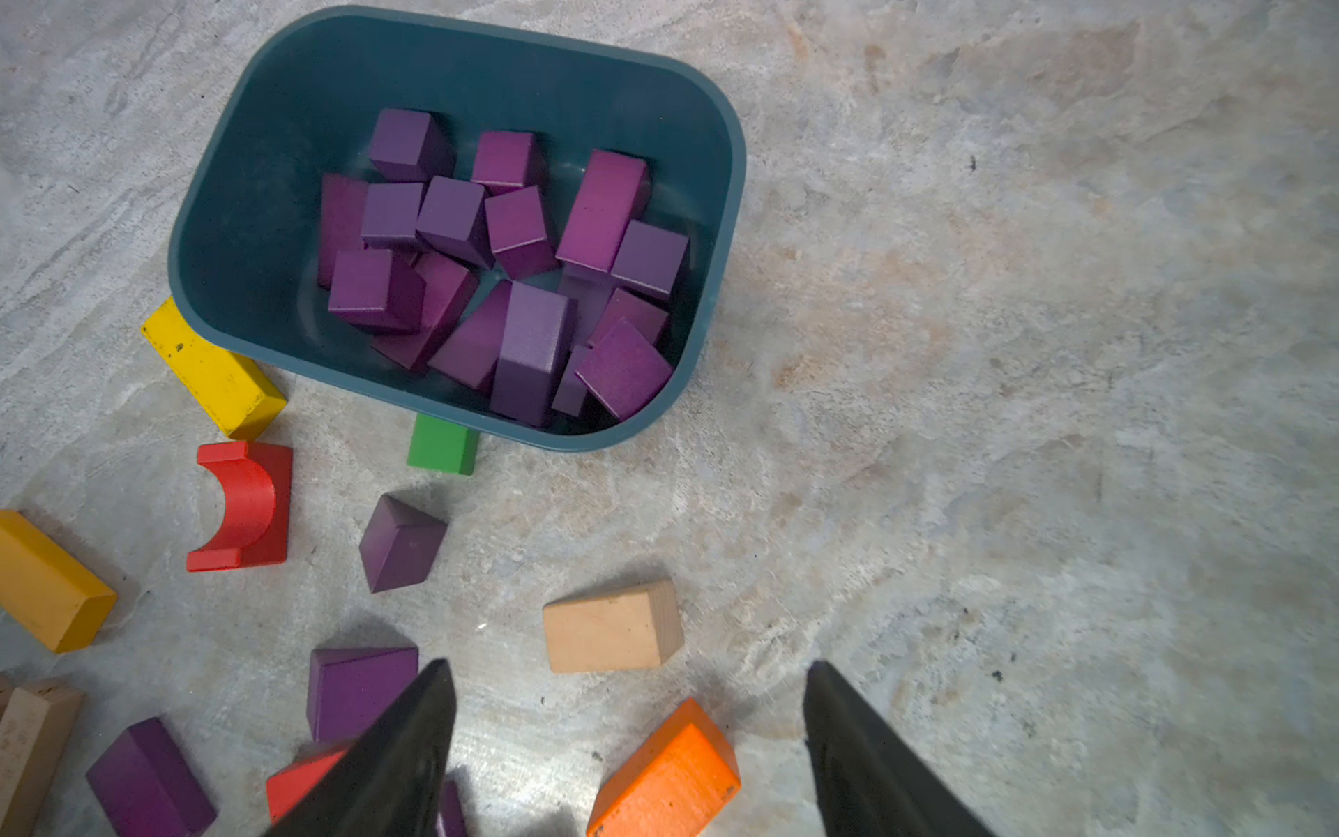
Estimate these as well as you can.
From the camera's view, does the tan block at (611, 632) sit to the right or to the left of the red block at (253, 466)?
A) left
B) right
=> B
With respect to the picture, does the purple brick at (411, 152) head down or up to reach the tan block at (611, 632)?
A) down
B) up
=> A
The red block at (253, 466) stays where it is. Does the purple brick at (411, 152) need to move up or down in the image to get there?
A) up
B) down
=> B
